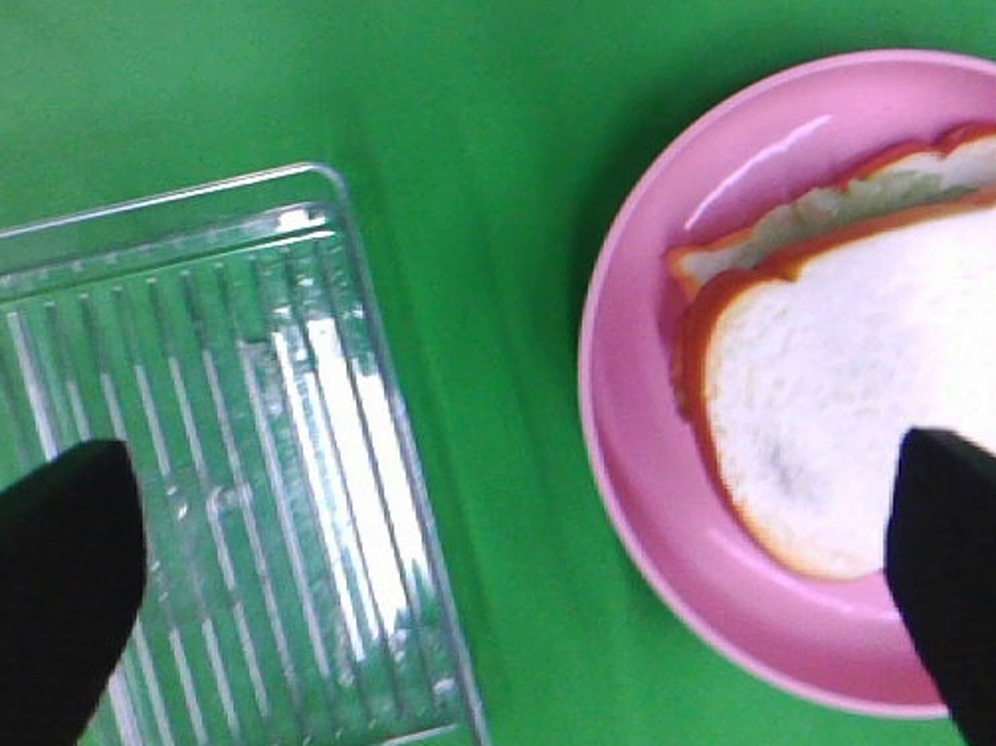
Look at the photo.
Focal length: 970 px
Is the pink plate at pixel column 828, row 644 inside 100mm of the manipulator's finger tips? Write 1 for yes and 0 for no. 0
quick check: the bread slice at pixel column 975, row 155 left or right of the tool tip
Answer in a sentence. Measured against the claw, the bread slice at pixel column 975, row 155 lies right.
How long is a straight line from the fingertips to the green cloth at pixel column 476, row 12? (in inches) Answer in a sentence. The green cloth at pixel column 476, row 12 is located 9.2in from the end effector's fingertips.
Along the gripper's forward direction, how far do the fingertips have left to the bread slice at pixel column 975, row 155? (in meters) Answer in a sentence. The gripper's remaining advance to be level with the bread slice at pixel column 975, row 155 is 0.198m.
